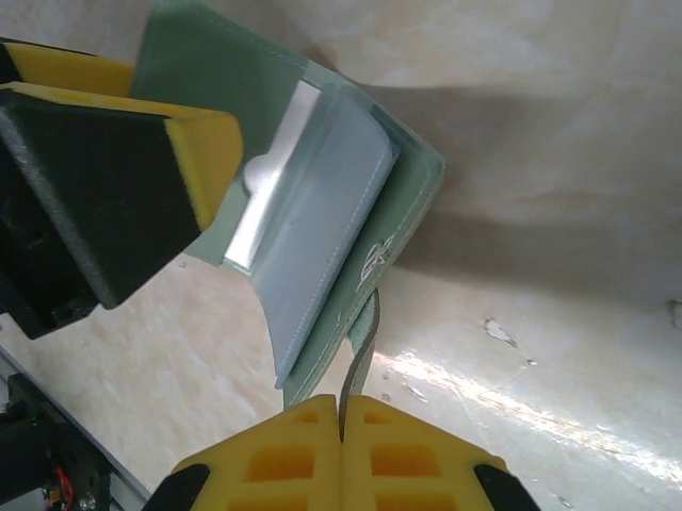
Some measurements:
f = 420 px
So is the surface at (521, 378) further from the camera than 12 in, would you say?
no
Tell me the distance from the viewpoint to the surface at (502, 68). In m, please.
0.132
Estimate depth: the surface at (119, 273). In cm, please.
11.7
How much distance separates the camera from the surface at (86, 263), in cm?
11.1
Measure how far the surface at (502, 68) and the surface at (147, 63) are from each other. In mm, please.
124
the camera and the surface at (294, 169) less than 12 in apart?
yes
